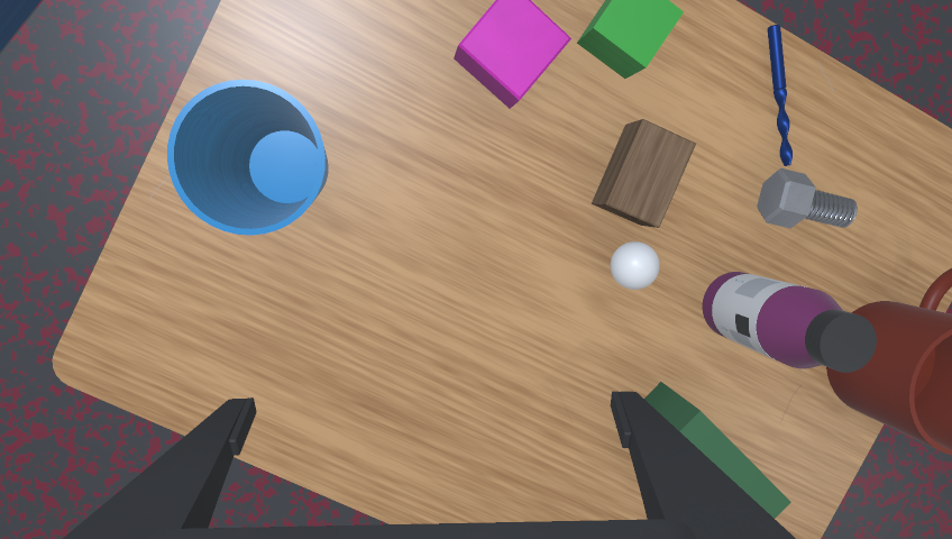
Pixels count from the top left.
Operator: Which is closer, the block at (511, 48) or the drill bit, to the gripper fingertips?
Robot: the block
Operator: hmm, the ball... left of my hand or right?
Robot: right
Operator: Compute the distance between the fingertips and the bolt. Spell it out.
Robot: thirty-three centimetres
